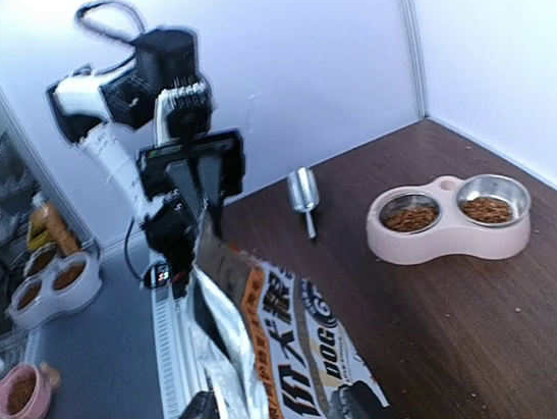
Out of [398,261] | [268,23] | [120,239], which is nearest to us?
[398,261]

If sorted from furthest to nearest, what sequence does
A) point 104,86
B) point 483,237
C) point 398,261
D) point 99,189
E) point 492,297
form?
point 99,189 > point 398,261 > point 483,237 > point 492,297 > point 104,86

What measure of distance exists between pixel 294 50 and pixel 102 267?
2.340 feet

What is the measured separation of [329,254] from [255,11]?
0.549 metres

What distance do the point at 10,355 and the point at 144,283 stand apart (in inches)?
16.49

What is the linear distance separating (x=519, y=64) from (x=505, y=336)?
53.5 cm

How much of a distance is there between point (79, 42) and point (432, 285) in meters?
0.823

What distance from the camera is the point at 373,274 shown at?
55.5cm

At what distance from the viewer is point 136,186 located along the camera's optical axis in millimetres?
585

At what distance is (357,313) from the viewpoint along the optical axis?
0.505m

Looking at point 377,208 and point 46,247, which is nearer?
point 377,208

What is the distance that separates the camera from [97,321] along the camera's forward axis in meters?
0.638

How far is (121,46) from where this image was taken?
0.635 m

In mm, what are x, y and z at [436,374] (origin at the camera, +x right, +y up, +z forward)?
(210, -215, 388)

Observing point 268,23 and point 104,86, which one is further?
point 268,23

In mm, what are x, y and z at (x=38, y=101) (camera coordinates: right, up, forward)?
(-534, 248, 619)

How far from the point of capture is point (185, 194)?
0.279 meters

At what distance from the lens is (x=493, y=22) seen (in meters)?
0.566

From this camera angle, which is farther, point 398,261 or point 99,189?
point 99,189

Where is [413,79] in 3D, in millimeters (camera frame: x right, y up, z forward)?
(393, 378, 904)

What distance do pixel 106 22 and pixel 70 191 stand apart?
41.2 centimetres

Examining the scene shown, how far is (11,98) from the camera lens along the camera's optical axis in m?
0.589

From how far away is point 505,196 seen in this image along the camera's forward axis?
52.6 centimetres
